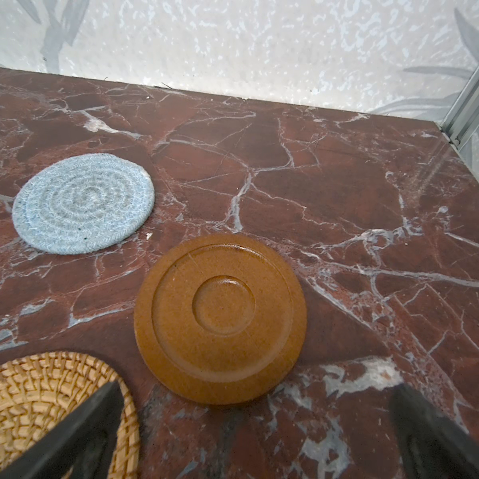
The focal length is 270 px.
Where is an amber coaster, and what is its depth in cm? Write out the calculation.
Position in the image: (221, 317)
Opposite edges: (134, 319), (306, 319)
Apparent size = 306 − 134 = 172 px
Real size ≈ 10.6 cm
Distance from the camera = focal length × real size / apparent size = 270 × 10.6 / 172 = 16.6 cm
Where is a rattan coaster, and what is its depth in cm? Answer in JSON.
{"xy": [2, 414], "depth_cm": 13.4}
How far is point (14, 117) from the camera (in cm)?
28.9
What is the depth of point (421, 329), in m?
0.19
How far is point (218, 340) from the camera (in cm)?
16.1
